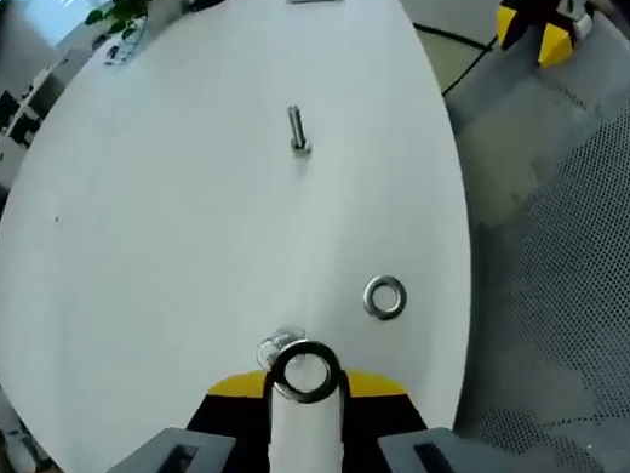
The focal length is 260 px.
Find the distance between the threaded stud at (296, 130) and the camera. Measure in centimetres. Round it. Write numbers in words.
Twenty-two centimetres

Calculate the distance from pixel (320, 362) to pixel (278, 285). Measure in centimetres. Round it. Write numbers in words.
Seven centimetres

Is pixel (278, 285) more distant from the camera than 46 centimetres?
No

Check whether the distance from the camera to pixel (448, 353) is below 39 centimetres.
Yes

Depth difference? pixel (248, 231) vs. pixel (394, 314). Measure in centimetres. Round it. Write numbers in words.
Three centimetres

